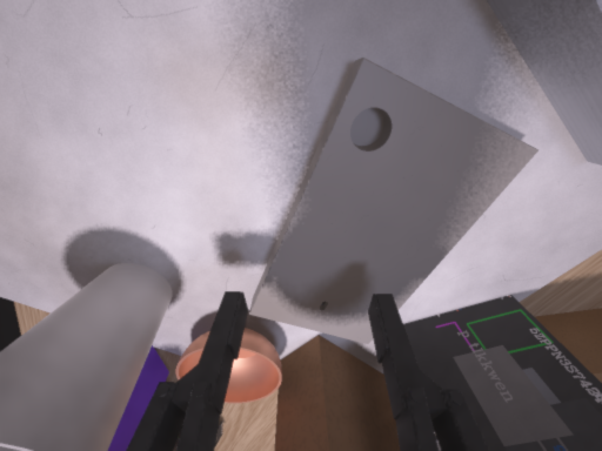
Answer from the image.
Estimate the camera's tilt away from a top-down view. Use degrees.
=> 30
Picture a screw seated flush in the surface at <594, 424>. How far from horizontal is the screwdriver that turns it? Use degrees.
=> 0
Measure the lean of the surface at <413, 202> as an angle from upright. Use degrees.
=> 90
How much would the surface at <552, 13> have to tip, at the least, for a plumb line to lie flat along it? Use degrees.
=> 0
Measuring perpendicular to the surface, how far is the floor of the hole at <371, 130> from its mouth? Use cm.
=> 1.3
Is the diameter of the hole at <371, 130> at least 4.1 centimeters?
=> No.
